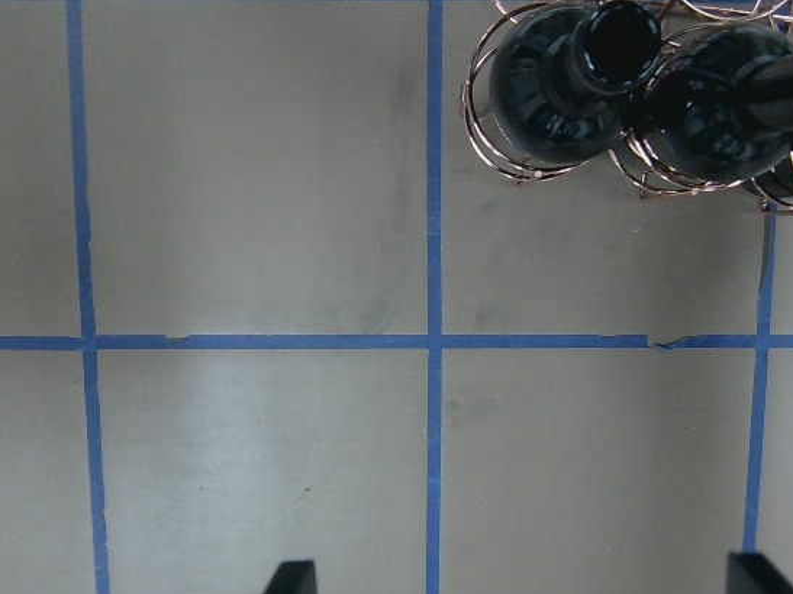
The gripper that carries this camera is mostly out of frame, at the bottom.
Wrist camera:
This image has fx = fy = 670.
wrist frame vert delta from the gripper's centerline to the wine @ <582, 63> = up by 13.7 cm
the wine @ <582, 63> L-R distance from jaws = right by 2.5 cm
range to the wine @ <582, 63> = 21.7 cm
